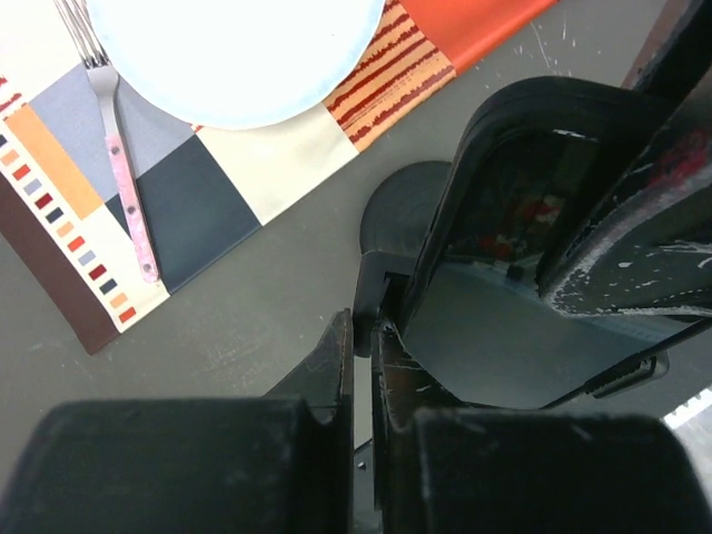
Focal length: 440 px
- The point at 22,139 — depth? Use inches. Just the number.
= 13.3
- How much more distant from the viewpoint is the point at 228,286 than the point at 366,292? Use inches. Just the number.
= 8.3
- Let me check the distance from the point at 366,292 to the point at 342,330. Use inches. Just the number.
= 0.6
